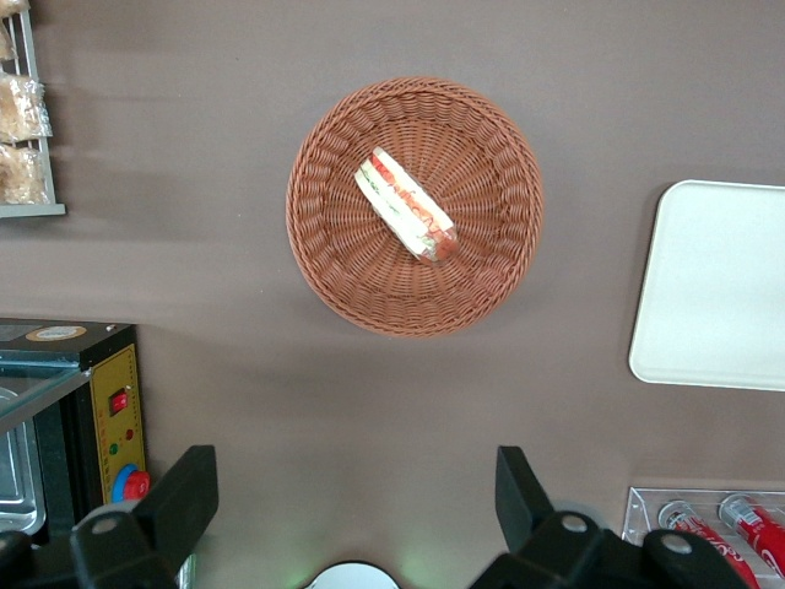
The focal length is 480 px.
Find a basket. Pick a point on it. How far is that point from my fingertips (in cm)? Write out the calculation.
Where the fingertips would meet: at (360, 453), depth ≈ 16.3 cm
Basket: at (333, 246), depth ≈ 59.0 cm
Ahead = object depth - fingertip depth = 59.0 - 16.3 = 42.7 cm
Right of the fingertips ≈ -6.6 cm
Down from the fingertips ≈ -12.0 cm
Distance = √(ahead² + right² + down²) = √(42.7² + (-6.6)² + (-12.0)²) = 44.8 cm
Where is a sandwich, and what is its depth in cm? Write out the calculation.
Location: (405, 206)
Edge pixels: (386, 225), (423, 191)
Size in pixels = √((423 - 386)² + (225 - 191)²) = 50 px
Physical size ≈ 5.2 cm
Distance from the camera = focal length × physical size / size in pixels = 480 × 5.2 / 50 = 49.9 cm
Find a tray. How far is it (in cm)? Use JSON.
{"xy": [718, 282], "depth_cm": 60.9}
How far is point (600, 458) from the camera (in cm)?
67.1
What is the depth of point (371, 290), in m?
0.60
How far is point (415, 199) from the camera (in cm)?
49.5
